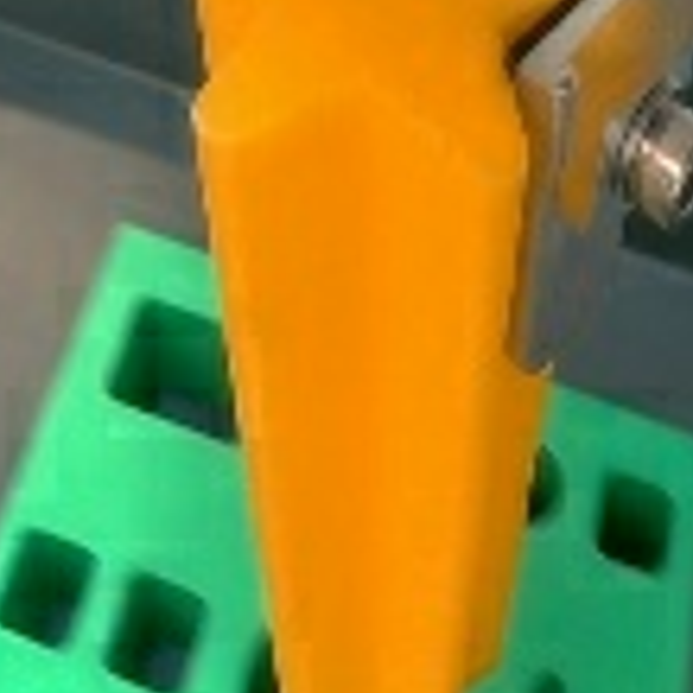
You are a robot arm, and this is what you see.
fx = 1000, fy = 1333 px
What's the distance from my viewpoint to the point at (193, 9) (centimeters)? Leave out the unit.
46

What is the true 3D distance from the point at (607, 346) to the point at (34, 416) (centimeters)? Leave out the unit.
24

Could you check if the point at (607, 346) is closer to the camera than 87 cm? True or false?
True

